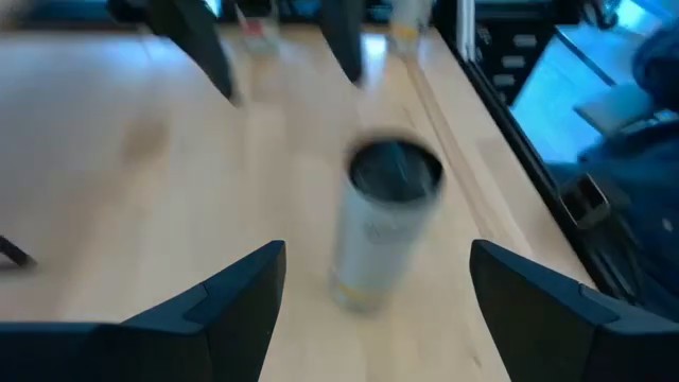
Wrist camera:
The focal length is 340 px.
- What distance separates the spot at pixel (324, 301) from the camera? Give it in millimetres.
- 300 millimetres from the camera.
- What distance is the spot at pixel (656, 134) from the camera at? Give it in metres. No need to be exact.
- I'd say 0.64 metres.
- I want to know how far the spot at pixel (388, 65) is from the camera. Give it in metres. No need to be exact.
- About 0.54 metres.
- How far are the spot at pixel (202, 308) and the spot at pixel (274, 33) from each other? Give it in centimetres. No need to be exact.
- My estimate is 53 centimetres.
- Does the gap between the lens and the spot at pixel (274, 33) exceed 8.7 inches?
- yes
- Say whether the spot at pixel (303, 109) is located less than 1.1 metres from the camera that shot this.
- yes
